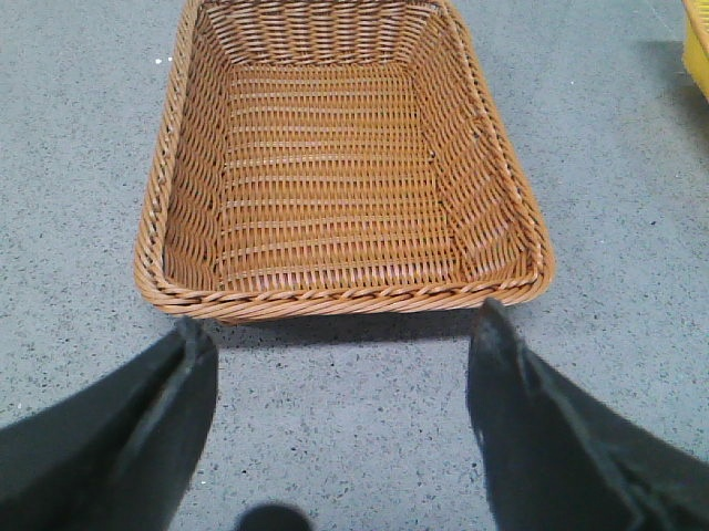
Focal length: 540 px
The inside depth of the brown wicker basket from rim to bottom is 55 mm.
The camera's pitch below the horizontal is 53°.
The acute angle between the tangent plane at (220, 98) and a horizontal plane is 62°.
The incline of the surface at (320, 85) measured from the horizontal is 1°.
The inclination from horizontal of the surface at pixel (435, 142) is 60°.
